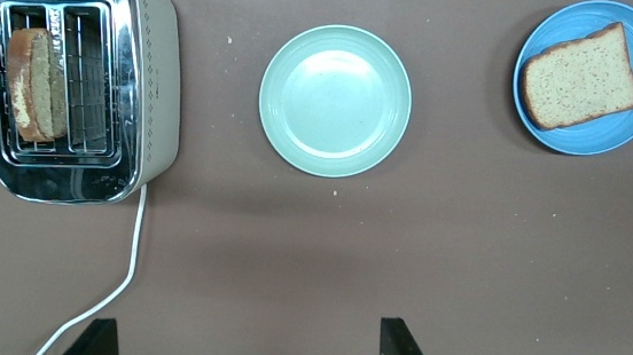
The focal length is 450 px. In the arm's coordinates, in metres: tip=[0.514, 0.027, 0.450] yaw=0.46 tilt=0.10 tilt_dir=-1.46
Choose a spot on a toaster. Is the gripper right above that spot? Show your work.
Toaster: pixel (110, 25)
Where the gripper would land: (282, 145)
Gap right in the picture ≈ -0.155 m
Gap up in the picture ≈ 0.143 m
Picture right, in the arm's axes = (cos(yaw), sin(yaw)) = (cos(0.46), sin(0.46)) = (0.896, 0.444)
Picture up, in the arm's axes = (-sin(yaw), cos(yaw)) = (-0.444, 0.896)
Move = gap right · picture right + gap up · picture up = -0.155 · (0.896, 0.444) + 0.143 · (-0.444, 0.896) = (-0.202, 0.059) m
Goal = tip + move = (0.514, 0.027) + (-0.202, 0.059) = (0.312, 0.086) m
Length of the move = √((-0.202)² + 0.059²) = 0.210 m
Lined up (within 0.02 m)? 0.210 ≥ 0.02, so no
